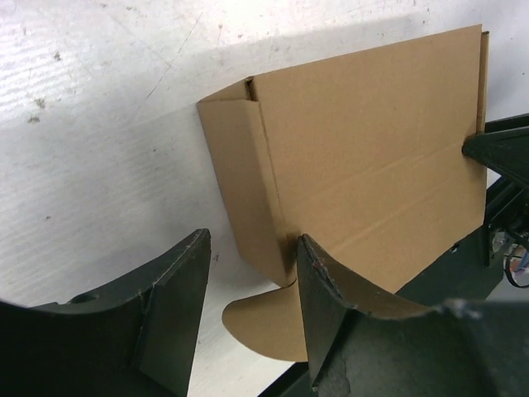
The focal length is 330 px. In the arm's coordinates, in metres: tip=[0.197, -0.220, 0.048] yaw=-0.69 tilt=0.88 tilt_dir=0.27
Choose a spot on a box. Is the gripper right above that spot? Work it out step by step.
Box: pixel (364, 165)
Where the gripper would land: (216, 221)
Error right in the picture ≈ 0.058 m
Error up in the picture ≈ 0.032 m
Picture right, in the arm's axes = (cos(yaw), sin(yaw)) = (cos(-0.69), sin(-0.69)) = (0.771, -0.637)
Picture up, in the arm's axes = (-sin(yaw), cos(yaw)) = (0.637, 0.771)
Move = error right × picture right + error up × picture up = 0.058 × (0.771, -0.637) + 0.032 × (0.637, 0.771) = (0.065, -0.012) m
New position = tip + move = (0.197, -0.220) + (0.065, -0.012) = (0.262, -0.232) m
Length of the move = √(0.065² + (-0.012)²) = 0.066 m
Lined up (within 0.02 m)? 0.066 ≥ 0.02, so no
